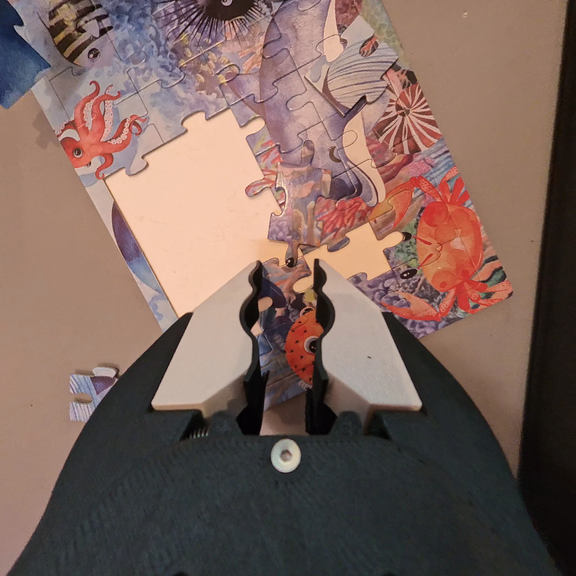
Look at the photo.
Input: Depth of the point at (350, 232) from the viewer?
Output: The camera is 0.156 meters from the point at (350, 232).
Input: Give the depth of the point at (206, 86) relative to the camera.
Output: Looks like 0.151 meters.
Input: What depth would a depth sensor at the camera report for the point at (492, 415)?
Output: I'd say 0.162 meters.
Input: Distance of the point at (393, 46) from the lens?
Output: About 0.147 meters.
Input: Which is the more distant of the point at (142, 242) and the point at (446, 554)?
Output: The point at (142, 242) is more distant.
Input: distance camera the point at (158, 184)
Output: Around 0.157 meters.
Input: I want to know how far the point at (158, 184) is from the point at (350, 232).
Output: It's about 0.128 meters.
